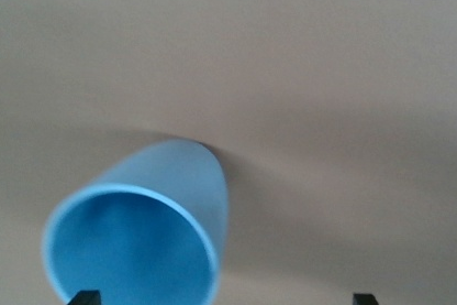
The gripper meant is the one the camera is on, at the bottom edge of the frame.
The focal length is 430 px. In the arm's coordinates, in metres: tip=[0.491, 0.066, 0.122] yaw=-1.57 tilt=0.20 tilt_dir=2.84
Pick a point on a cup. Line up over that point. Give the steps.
Cup: at (140, 237)
Going straight down, the gripper lands at: (251, 182)
Gap right in the image ≈ -0.063 m
Gap up in the image ≈ -0.018 m
Image right, in the arm's axes = (cos(yaw), sin(yaw)) = (cos(-1.57), sin(-1.57)) = (0.001, -1.000)
Image up, in the arm's axes = (-sin(yaw), cos(yaw)) = (1.000, 0.001)
Move = gap right × image right + gap up × image up = -0.063 × (0.001, -1.000) + (-0.018) × (1.000, 0.001) = (-0.018, 0.063) m
Target = tip + move = (0.491, 0.066) + (-0.018, 0.063) = (0.473, 0.129) m
Distance to move = √((-0.018)² + 0.063²) = 0.066 m
Lined up before moving (within 0.02 m)? 0.066 ≥ 0.02, so no
